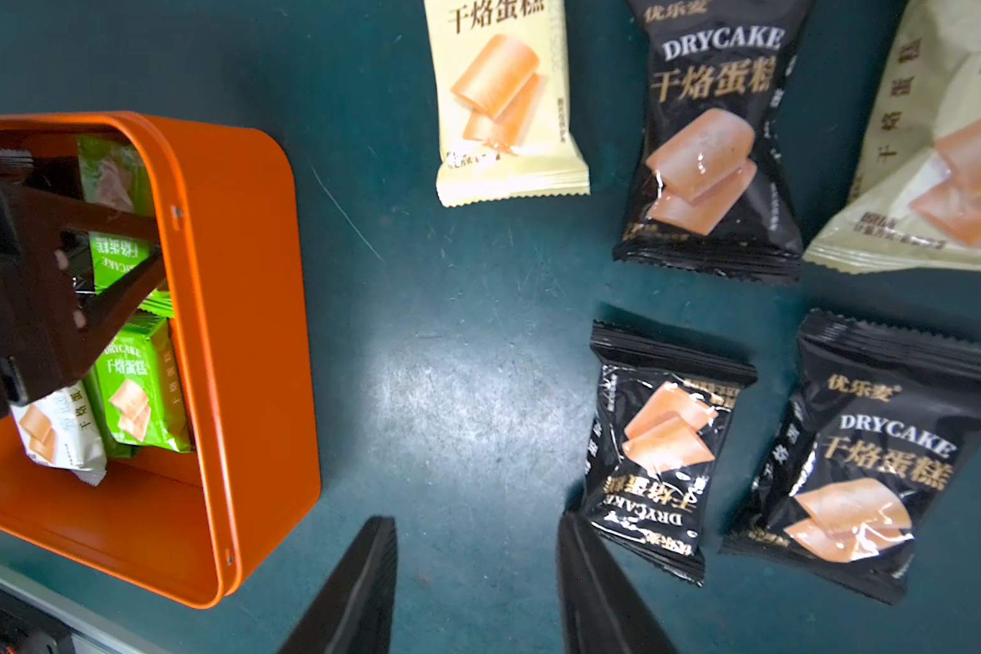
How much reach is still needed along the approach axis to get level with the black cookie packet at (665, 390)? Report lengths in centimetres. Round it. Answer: Approx. 6 cm.
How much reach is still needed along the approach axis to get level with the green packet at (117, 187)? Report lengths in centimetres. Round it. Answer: Approx. 12 cm.
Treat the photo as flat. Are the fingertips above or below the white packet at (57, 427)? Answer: The fingertips appear below the white packet at (57, 427) in the photo.
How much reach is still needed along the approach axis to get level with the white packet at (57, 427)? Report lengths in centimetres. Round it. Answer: Approx. 11 cm.
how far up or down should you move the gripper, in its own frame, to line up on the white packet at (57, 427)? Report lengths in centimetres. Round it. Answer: The up/down offset of the white packet at (57, 427) from the tool axis, in the end effector's frame, is 7 cm down.
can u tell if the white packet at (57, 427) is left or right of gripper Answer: Pretty sure it's left.
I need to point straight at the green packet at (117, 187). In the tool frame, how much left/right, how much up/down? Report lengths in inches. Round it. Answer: The gripper should go 6 in to the left and 2 in up.
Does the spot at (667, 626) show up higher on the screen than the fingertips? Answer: No.
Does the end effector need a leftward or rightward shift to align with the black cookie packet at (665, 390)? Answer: It's right for the black cookie packet at (665, 390).
